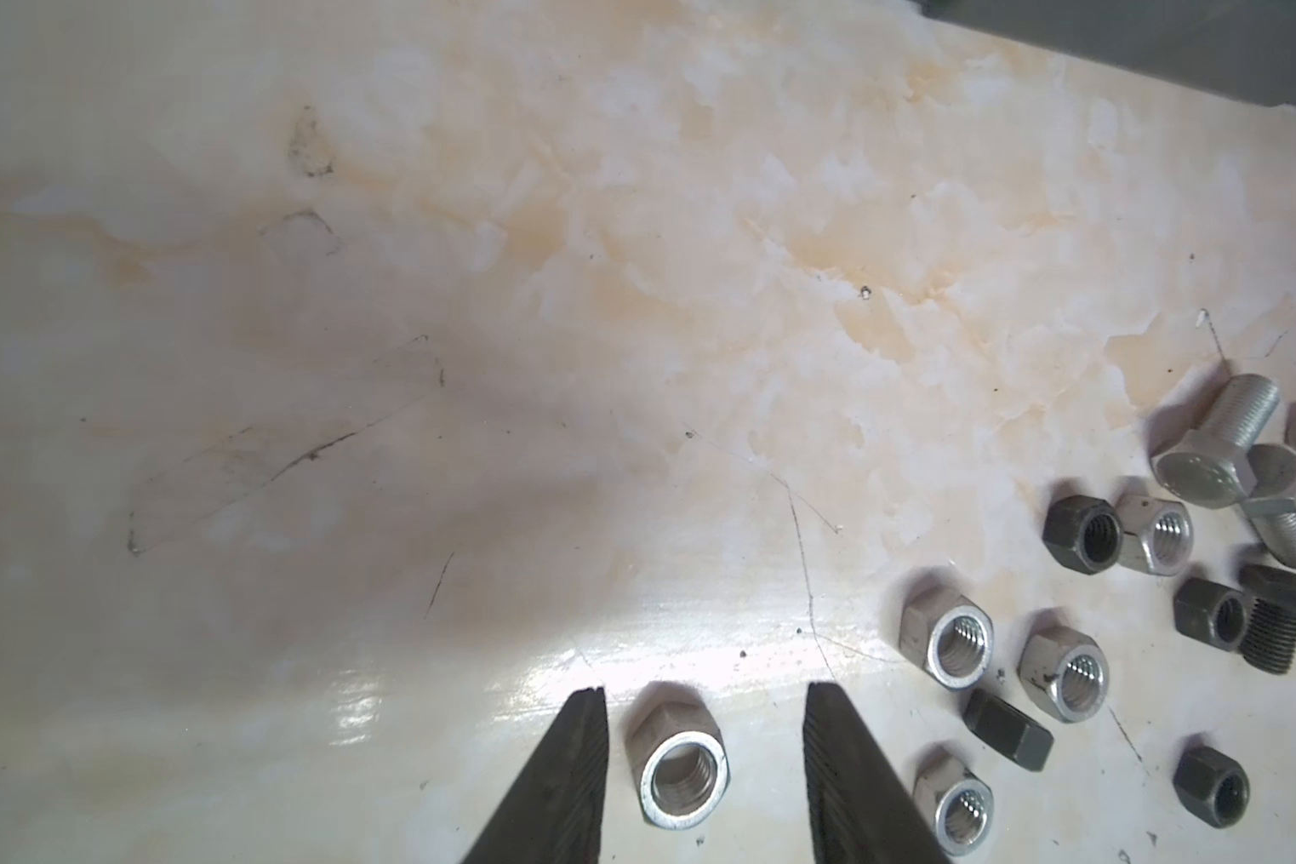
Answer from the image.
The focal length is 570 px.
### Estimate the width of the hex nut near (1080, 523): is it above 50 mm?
no

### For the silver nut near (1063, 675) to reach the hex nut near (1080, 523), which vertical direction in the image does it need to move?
up

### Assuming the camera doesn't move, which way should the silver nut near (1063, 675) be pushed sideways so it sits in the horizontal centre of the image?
left

